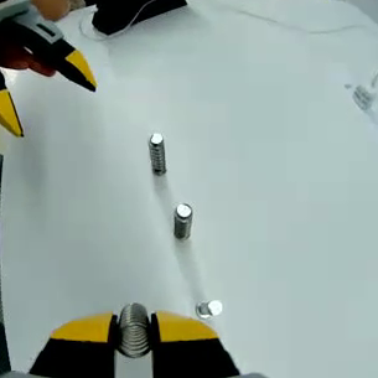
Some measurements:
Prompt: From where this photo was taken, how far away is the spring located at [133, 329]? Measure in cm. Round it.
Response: Roughly 10 cm from the viewpoint.

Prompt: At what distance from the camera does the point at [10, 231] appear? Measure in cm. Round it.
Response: 25 cm from the camera.

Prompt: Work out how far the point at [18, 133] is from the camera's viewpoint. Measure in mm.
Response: It's about 179 mm away.

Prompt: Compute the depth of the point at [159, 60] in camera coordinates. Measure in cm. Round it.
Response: The point at [159, 60] sits about 40 cm away.

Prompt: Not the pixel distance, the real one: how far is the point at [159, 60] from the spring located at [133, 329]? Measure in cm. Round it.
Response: The distance is about 41 cm.

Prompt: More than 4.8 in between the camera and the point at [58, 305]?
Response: yes

